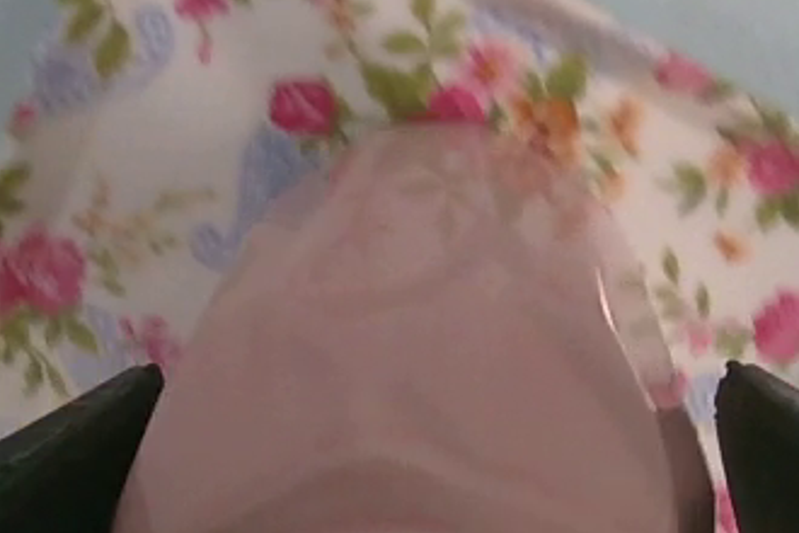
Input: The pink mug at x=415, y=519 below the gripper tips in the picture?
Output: yes
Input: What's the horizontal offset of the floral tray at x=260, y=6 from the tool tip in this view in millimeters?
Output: 34 mm to the left
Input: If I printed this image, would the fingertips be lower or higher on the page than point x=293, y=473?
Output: higher
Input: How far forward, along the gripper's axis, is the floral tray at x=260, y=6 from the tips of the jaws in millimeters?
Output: 71 mm
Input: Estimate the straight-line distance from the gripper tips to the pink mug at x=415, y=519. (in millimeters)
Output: 69 mm
